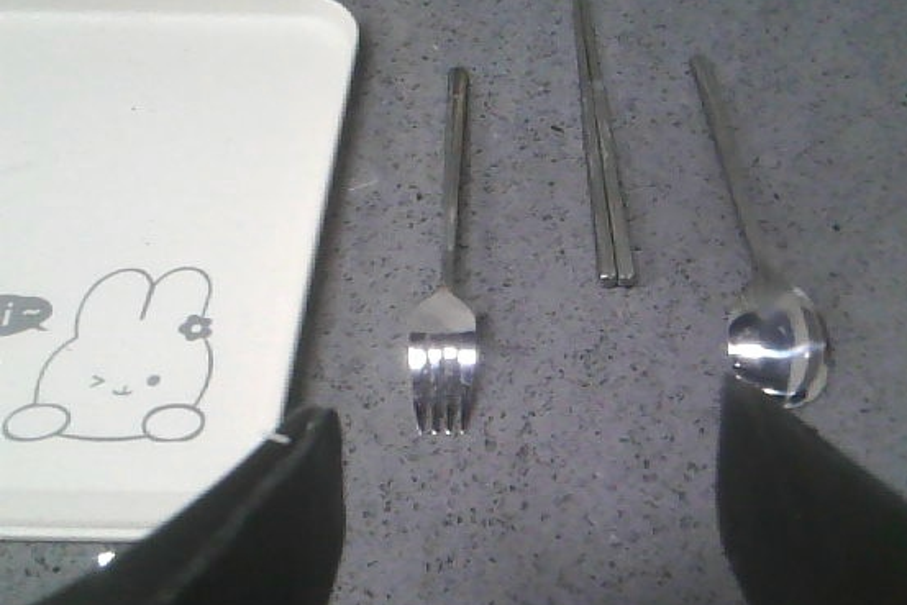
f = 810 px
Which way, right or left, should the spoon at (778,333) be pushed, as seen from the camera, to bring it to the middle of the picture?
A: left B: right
A
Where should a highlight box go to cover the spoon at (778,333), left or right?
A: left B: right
B
